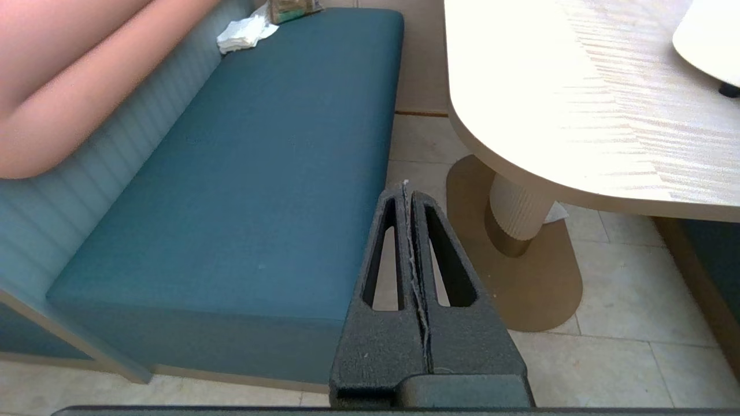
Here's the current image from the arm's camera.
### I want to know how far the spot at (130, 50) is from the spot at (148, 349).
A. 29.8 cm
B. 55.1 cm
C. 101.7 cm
B

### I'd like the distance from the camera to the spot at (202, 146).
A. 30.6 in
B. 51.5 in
A

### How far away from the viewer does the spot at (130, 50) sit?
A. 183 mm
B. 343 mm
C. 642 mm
C

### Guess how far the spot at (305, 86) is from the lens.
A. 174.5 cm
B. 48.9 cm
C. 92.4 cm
C

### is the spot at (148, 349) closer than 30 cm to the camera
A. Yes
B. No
B

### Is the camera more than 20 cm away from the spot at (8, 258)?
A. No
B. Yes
B

